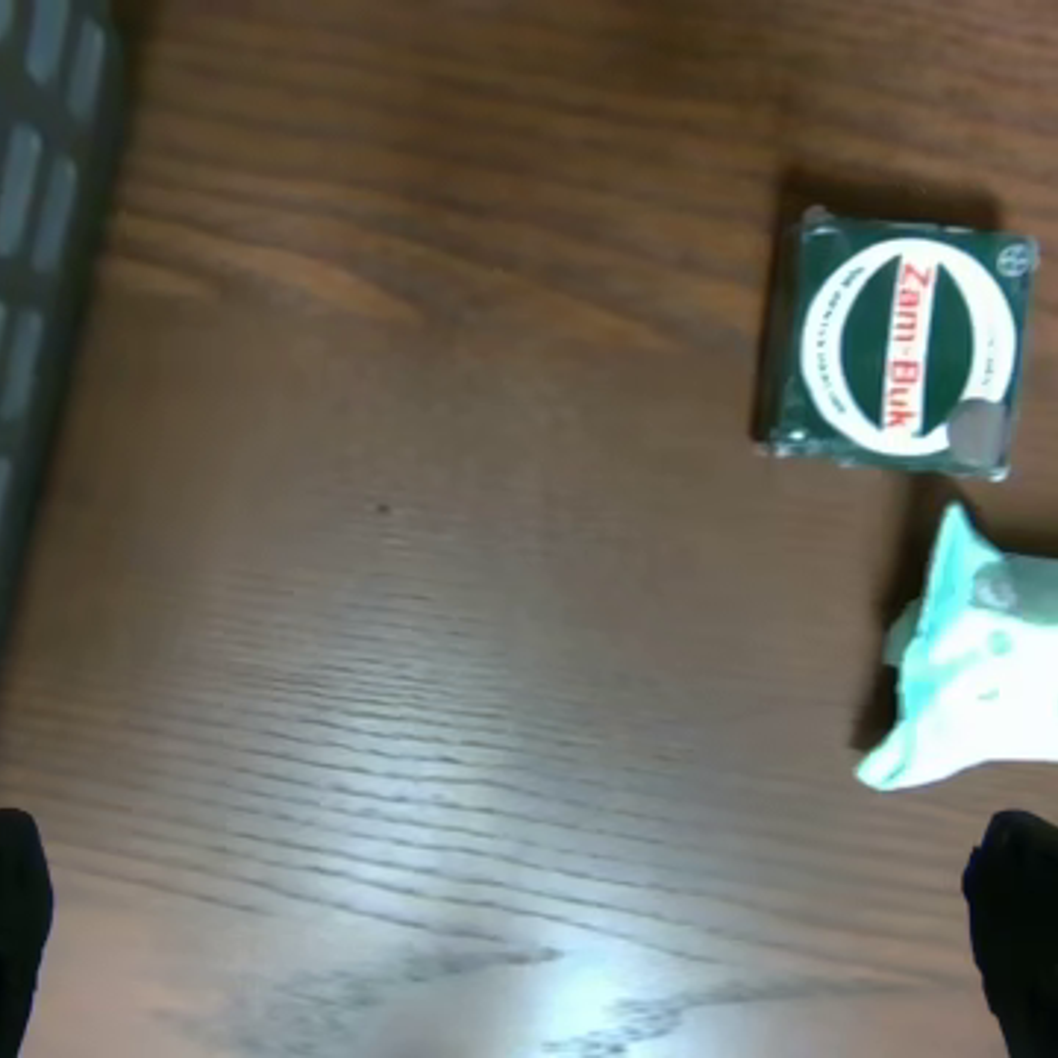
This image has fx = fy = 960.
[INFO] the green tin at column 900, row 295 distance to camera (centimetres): 24.4
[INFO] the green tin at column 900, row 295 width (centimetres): 6.4
